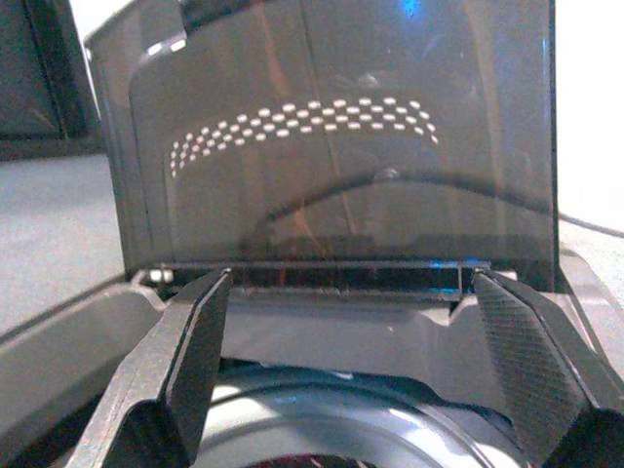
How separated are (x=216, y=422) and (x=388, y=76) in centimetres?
37.4

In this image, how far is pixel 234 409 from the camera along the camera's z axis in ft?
1.347

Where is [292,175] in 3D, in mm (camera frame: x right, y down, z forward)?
(-22, -51, 361)

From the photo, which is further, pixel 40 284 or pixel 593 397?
pixel 40 284

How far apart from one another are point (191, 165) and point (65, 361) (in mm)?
215

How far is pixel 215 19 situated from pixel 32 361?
13.16 inches

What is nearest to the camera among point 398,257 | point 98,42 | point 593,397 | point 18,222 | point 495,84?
point 593,397

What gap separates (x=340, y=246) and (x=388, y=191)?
65mm

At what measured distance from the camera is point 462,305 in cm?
26.8

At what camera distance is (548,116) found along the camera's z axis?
262mm

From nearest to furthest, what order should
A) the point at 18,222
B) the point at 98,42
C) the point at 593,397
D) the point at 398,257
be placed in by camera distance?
1. the point at 593,397
2. the point at 398,257
3. the point at 98,42
4. the point at 18,222

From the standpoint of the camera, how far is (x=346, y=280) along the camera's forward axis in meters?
0.344

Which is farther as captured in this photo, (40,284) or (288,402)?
(40,284)

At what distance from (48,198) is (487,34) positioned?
21.74 inches

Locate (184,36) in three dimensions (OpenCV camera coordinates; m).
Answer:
(-0.125, -0.184, 0.370)

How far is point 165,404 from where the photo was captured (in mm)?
68

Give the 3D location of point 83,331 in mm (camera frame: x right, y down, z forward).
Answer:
(-218, 94, 365)

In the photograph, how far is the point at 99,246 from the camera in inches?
22.86

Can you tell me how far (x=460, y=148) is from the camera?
294 millimetres

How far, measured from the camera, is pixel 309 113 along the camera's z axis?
0.339m

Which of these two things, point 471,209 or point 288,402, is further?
point 288,402

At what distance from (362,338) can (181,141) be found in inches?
10.42

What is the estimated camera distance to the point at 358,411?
365 millimetres
